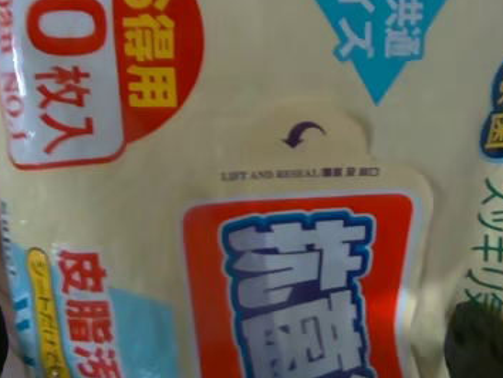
Operator: Tell me which way, left or right, the TCP should go for the packet at 309,85.
Robot: right
Operator: The packet at 309,85 - up or down from the tool axis in the wrist image?
Robot: up
Operator: Range to the packet at 309,85?
Robot: approximately 3 in
